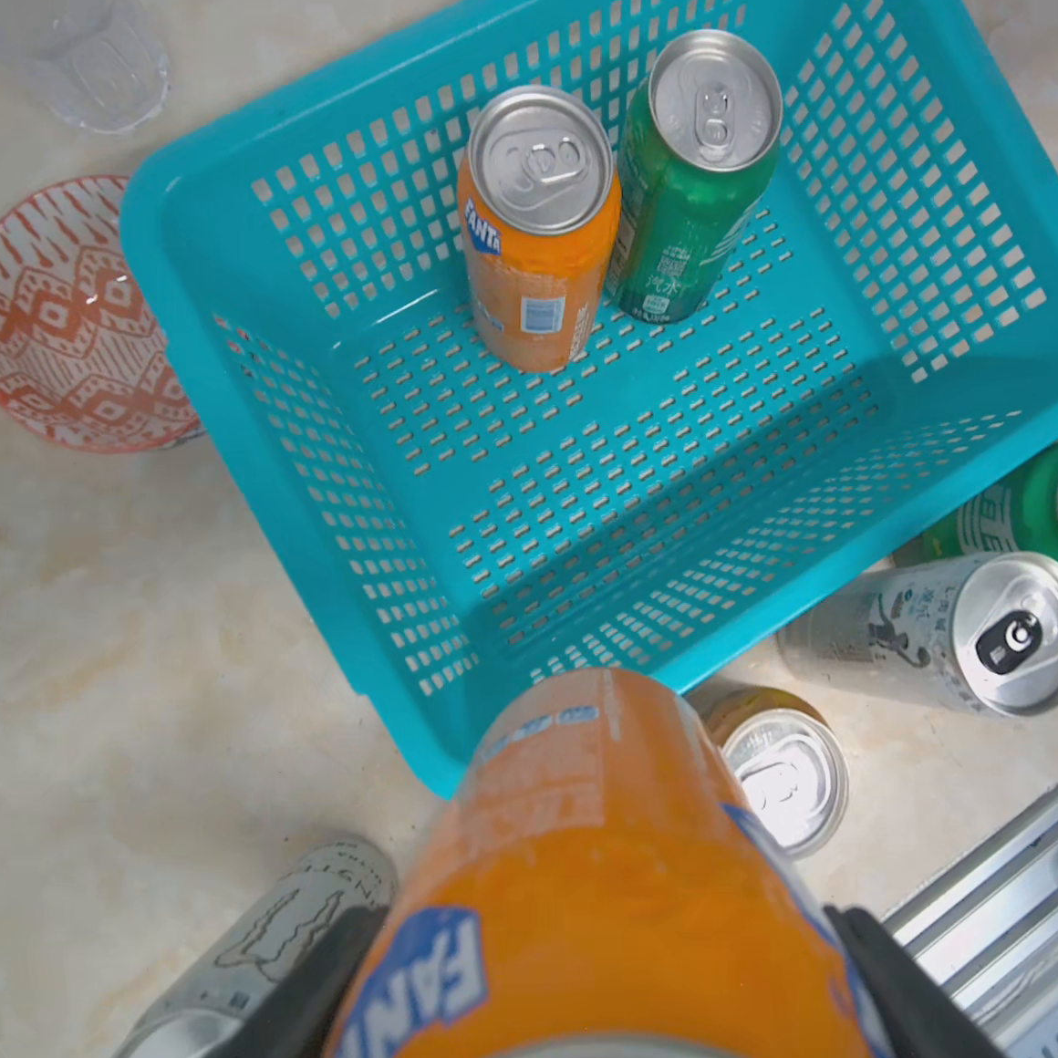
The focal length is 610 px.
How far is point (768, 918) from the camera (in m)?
0.063
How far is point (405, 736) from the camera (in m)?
0.223
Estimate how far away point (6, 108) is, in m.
0.319
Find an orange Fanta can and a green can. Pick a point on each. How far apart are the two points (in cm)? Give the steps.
Orange Fanta can: at (538, 185), depth: about 22.9 cm
Green can: at (708, 105), depth: about 23.9 cm
Difference across the image: about 7.4 cm
Depth difference = 23.9 - 22.9 = 1.0 cm
Straight-line distance = sqrt(difference across the image^2 + depth difference^2) = sqrt(7.4^2 + 1.0^2) = 7.5 cm
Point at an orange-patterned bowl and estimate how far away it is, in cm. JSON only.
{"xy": [64, 337], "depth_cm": 29.4}
